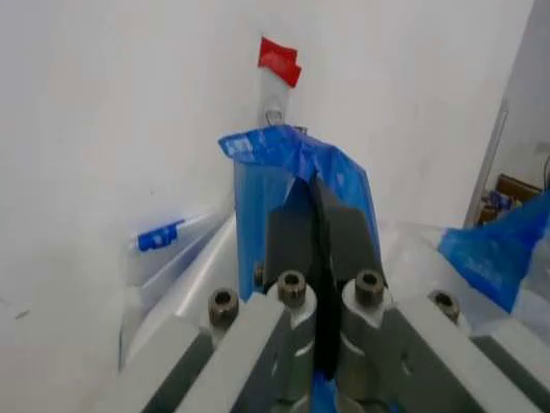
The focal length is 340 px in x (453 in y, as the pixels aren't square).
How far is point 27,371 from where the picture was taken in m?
0.35

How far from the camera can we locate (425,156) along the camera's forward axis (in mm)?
573

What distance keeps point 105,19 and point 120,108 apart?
6.0 cm

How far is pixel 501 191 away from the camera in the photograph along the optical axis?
3945 millimetres

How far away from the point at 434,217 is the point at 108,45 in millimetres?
577

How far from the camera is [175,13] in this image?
1.060 ft

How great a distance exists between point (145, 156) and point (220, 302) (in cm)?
28.9

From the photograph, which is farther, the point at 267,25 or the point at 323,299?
the point at 267,25

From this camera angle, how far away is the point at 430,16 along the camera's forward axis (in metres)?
0.49

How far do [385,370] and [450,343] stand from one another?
0.02 m

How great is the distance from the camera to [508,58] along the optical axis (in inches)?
24.33

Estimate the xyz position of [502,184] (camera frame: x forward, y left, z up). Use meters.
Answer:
(3.843, -2.649, 0.192)

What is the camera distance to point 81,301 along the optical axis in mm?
356

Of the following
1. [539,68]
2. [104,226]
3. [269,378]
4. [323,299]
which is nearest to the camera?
[269,378]

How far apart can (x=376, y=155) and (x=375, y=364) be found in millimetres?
459

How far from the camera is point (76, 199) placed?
327mm

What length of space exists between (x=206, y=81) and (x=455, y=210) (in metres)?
0.55

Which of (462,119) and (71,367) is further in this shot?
(462,119)

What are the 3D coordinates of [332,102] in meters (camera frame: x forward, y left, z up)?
(0.445, -0.077, 0.104)

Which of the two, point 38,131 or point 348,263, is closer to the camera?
point 348,263

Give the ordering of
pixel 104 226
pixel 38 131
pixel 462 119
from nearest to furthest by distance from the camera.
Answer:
1. pixel 38 131
2. pixel 104 226
3. pixel 462 119

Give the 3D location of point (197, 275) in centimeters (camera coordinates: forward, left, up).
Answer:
(36.6, 8.4, -5.5)

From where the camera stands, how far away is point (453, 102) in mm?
569
